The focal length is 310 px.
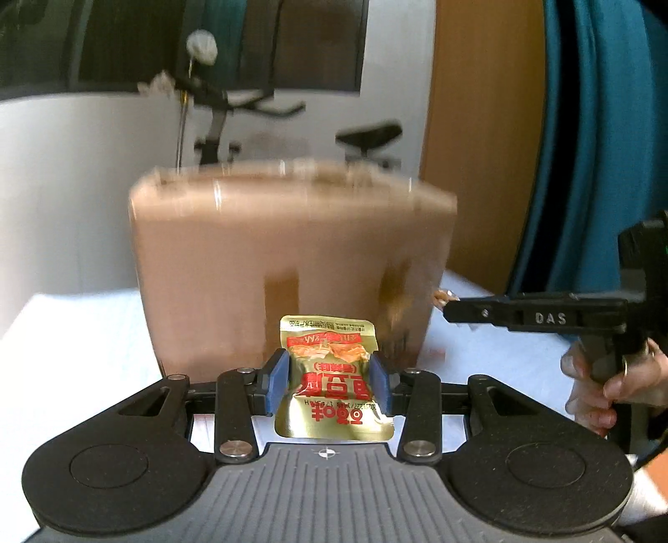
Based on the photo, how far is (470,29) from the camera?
0.54m

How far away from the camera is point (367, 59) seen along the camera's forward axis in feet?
3.69

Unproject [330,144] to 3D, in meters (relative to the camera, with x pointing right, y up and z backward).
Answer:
(0.009, 0.607, -1.320)

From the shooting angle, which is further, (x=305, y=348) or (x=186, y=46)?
(x=186, y=46)

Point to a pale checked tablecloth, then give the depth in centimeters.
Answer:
[75, 334], 35.6 centimeters

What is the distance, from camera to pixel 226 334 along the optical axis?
25.1 centimetres

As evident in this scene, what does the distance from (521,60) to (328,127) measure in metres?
0.92

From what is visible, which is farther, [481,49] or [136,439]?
[481,49]

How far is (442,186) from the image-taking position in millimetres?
738

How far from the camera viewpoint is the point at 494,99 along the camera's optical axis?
1.974ft

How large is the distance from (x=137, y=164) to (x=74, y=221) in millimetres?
437

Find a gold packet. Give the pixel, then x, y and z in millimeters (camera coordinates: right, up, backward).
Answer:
(332, 378), at (2, -46, -139)

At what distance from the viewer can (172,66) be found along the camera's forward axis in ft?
4.27

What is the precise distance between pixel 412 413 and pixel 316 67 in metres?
1.59

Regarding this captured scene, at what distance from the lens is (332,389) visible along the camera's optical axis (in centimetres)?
13.5

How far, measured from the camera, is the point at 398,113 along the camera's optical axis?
1186mm

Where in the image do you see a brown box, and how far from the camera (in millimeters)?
(292, 259), 245 millimeters

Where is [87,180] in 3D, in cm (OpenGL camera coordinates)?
(-95.6, 39.0, -91.0)

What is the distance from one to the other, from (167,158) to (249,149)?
0.45m

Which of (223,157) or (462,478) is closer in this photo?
(462,478)
